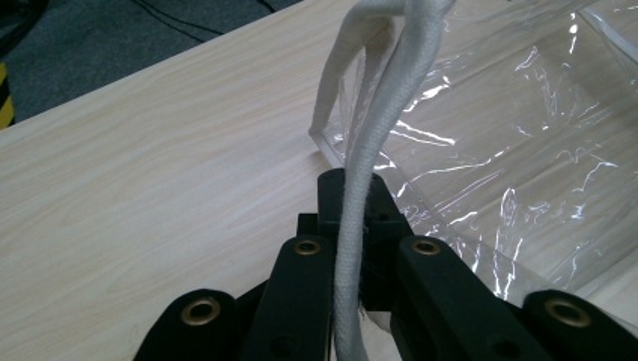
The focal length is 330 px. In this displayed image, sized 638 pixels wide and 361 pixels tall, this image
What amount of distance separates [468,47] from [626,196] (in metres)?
0.175

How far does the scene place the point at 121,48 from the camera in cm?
111.6

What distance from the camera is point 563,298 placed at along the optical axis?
0.198ft

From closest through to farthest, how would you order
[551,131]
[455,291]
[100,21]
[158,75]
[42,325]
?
[455,291] < [42,325] < [551,131] < [158,75] < [100,21]

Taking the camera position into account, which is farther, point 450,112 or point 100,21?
point 100,21

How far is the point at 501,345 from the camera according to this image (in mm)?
49

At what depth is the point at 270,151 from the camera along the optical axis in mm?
272

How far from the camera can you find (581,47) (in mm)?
298

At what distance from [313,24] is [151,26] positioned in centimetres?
108.7

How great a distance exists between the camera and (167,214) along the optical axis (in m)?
0.258

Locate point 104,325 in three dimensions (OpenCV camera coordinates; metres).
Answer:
(-0.153, 0.105, 0.233)

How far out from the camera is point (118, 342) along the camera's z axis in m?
0.229

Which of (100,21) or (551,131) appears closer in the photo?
(551,131)

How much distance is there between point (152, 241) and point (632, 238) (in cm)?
35.9

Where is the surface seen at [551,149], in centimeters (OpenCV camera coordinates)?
(19.1, -2.5, 26.3)

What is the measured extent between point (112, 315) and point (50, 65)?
1.250 m

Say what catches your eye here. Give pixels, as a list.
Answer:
- clear plastic bag (519, 151)

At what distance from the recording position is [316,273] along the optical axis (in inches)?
2.64
